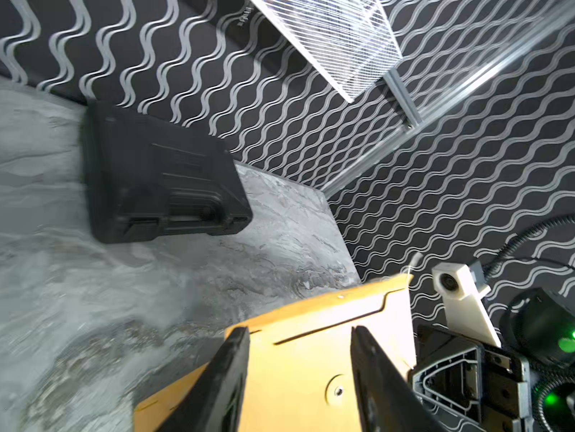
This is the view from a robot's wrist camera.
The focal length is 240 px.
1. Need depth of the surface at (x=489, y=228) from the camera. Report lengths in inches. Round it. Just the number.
24
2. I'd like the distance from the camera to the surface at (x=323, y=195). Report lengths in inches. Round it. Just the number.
36
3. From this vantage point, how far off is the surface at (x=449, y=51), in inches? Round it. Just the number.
22
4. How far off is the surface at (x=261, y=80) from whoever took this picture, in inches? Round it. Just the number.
19
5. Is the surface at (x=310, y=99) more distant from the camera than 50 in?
no
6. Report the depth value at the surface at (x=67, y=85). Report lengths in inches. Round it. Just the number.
15
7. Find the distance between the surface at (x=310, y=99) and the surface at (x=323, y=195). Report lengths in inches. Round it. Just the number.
16
